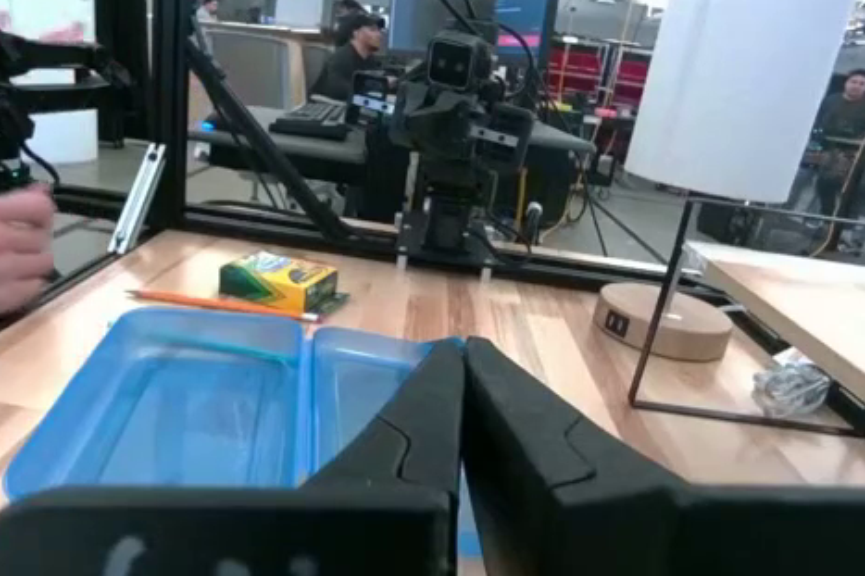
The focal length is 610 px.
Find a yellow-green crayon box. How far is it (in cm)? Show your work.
Location: (273, 280)
Edges: (221, 269), (335, 294)
Span in the image = sqrt((335 - 221)^2 + (294 - 269)^2) = 117 px
Real span ≈ 12.4 cm
Depth = focal length * real span / span in the image = 610 * 12.4 / 117 = 64.6 cm
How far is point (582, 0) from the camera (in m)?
4.136
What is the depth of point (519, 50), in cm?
101.3
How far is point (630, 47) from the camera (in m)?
4.004
